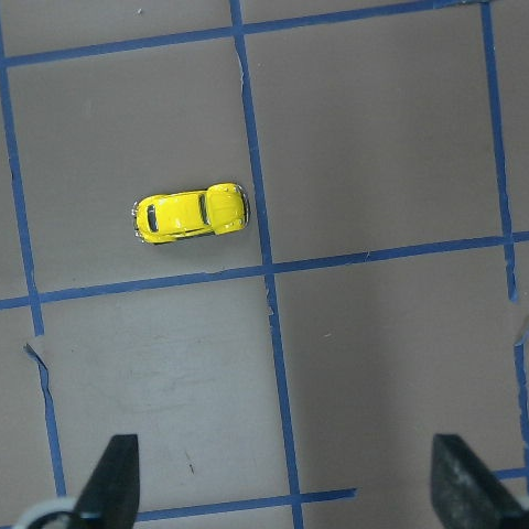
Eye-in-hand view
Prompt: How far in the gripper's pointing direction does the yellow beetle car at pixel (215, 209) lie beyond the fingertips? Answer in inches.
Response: 13.2

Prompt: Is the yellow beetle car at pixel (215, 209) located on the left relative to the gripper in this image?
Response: Yep.

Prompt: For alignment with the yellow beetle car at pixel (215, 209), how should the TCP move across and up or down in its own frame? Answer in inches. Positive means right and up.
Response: [-1.6, 2.9]

